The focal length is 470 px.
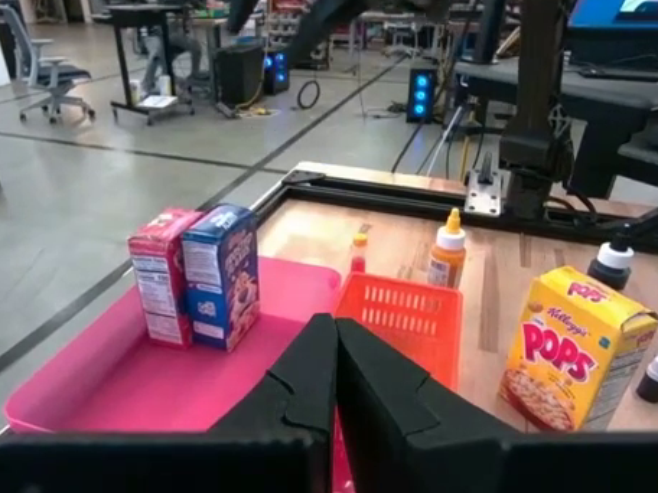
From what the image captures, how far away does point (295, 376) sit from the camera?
7.3 centimetres

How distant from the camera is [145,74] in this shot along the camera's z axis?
4469mm

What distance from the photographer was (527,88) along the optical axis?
1.948 ft

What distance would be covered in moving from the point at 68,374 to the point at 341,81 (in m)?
5.698

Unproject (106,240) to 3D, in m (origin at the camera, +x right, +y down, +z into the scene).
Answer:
(-1.153, -0.034, 2.325)

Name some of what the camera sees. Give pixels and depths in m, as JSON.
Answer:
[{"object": "blue carton", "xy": [221, 273], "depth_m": 0.408}, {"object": "pink carton", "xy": [160, 271], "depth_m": 0.405}]

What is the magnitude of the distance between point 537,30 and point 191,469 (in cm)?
62.3

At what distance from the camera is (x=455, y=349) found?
389 millimetres

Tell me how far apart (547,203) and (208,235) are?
0.522 m

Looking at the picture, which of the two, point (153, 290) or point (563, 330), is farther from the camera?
point (153, 290)

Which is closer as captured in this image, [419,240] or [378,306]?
[378,306]

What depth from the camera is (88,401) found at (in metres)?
0.379

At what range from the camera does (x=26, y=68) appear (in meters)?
4.392

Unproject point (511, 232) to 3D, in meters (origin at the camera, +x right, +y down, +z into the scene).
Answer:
(0.262, -0.020, 0.698)

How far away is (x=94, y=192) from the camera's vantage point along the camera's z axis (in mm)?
2851

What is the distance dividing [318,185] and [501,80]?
0.504 meters

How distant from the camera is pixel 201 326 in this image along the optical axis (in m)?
0.443

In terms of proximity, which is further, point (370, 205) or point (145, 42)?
point (145, 42)
